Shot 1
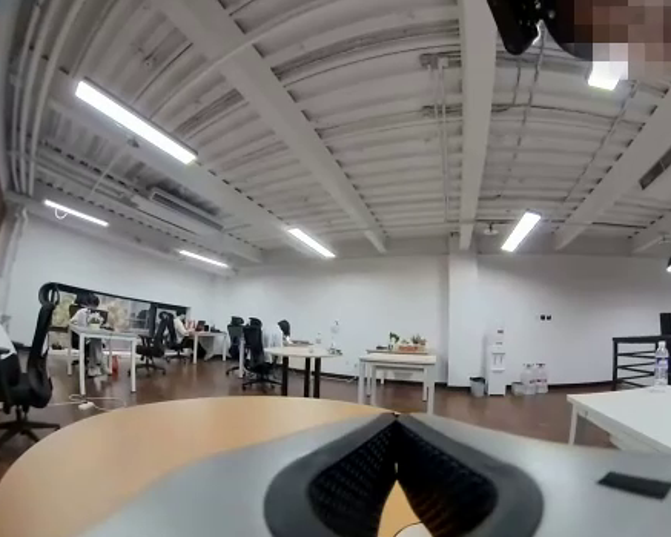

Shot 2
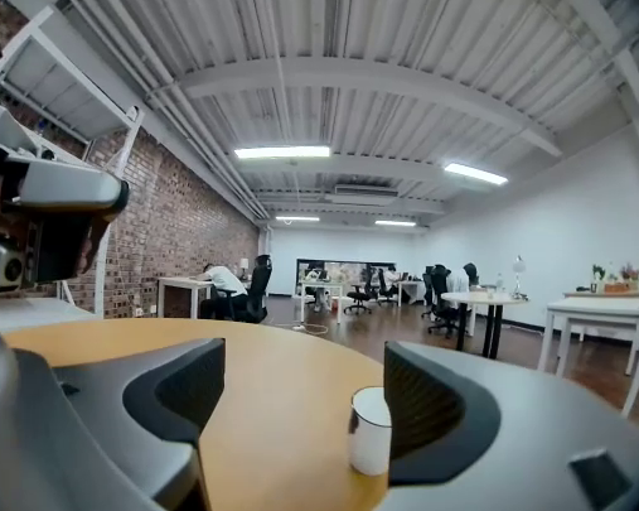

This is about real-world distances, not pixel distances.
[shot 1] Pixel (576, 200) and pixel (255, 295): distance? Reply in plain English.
The estimated distance from pixel (255, 295) to pixel (576, 200) is 21.7 feet.
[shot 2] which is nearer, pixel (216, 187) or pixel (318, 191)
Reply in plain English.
Checking pixel (216, 187) against pixel (318, 191), the one with less depth is pixel (216, 187).
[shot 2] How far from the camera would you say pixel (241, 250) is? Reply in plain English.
The depth of pixel (241, 250) is 15.5 feet.
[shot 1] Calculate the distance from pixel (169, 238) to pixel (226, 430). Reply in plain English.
The distance from pixel (169, 238) to pixel (226, 430) is 18.8 feet.
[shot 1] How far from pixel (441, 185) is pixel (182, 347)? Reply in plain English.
From pixel (182, 347) to pixel (441, 185) it is 19.7 feet.
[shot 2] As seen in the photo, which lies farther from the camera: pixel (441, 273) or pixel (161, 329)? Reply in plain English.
Ranking pixel (441, 273) and pixel (161, 329) by depth, the farther comes out as pixel (441, 273).
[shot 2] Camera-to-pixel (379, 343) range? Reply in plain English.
The distance between the lens and pixel (379, 343) is 8.0 feet.
